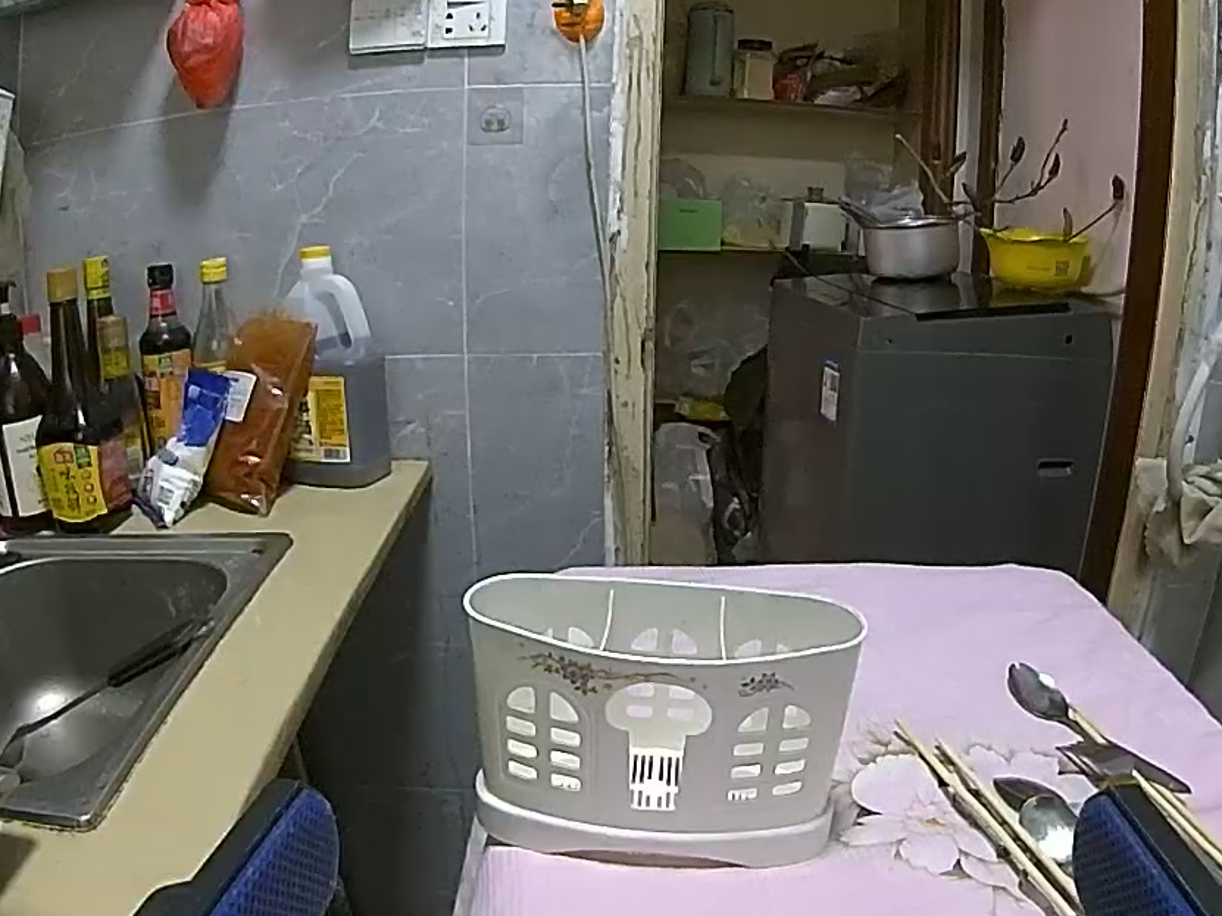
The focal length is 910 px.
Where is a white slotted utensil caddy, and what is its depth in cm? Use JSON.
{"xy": [643, 713], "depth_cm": 40.4}
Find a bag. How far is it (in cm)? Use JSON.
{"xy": [209, 30], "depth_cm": 72.5}
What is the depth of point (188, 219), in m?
0.865
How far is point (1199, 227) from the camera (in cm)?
99.9
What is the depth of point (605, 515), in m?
1.064
